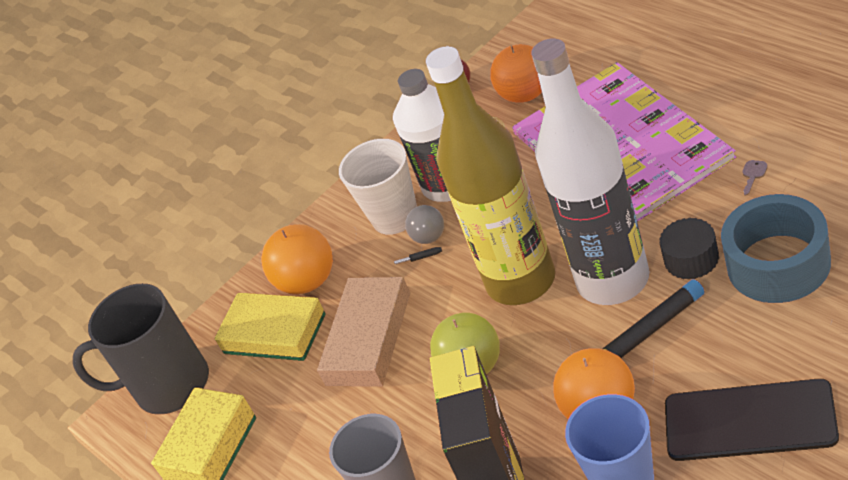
Q1. I need the actual distance from the cap near x=689, y=248 to the box near x=364, y=332, not the on-screen one. A rough figure will do.
A1. 1 foot.

Q2. I need the actual distance from the spot at pixel x=532, y=31 to the spot at pixel x=770, y=465, not the on-screen one. A rough figure will do.
A2. 2 feet.

Q3. I need the actual distance from the spot at pixel x=611, y=131 to the cup near x=387, y=195, not the on-screen one. A rough figure will do.
A3. 1 foot.

